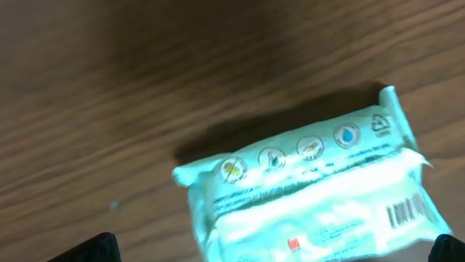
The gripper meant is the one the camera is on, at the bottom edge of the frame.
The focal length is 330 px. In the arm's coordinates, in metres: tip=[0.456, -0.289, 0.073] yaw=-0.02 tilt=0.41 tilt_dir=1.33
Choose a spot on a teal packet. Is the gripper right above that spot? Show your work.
Teal packet: pixel (311, 201)
Going straight down, the gripper lands at: (257, 204)
Offset right in the image: about 0.025 m
Offset up in the image: about 0.000 m
Image right, in the arm's axes = (cos(yaw), sin(yaw)) = (cos(-0.02), sin(-0.02)) = (1.000, -0.020)
Image up, in the arm's axes = (-sin(yaw), cos(yaw)) = (0.020, 1.000)
Move = offset right * image right + offset up * image up = 0.025 * (1.000, -0.020) + 0.000 * (0.020, 1.000) = (0.025, -0.001) m
Target = tip + move = (0.456, -0.289) + (0.025, -0.001) = (0.481, -0.290) m
Length of the move = sqrt(0.025^2 + (-0.001)^2) = 0.025 m
Lined up (within 0.02 m)? 0.025 >= 0.02, so no
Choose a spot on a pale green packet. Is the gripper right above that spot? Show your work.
Pale green packet: pixel (240, 182)
Going straight down, the gripper lands at: (257, 204)
Offset right in the image: about -0.008 m
Offset up in the image: about 0.009 m
Image right, in the arm's axes = (cos(yaw), sin(yaw)) = (cos(-0.02), sin(-0.02)) = (1.000, -0.020)
Image up, in the arm's axes = (-sin(yaw), cos(yaw)) = (0.020, 1.000)
Move = offset right * image right + offset up * image up = -0.008 * (1.000, -0.020) + 0.009 * (0.020, 1.000) = (-0.008, 0.009) m
Target = tip + move = (0.456, -0.289) + (-0.008, 0.009) = (0.448, -0.280) m
Length of the move = sqrt((-0.008)^2 + 0.009^2) = 0.012 m
Lined up (within 0.02 m)? 0.012 < 0.02, so yes
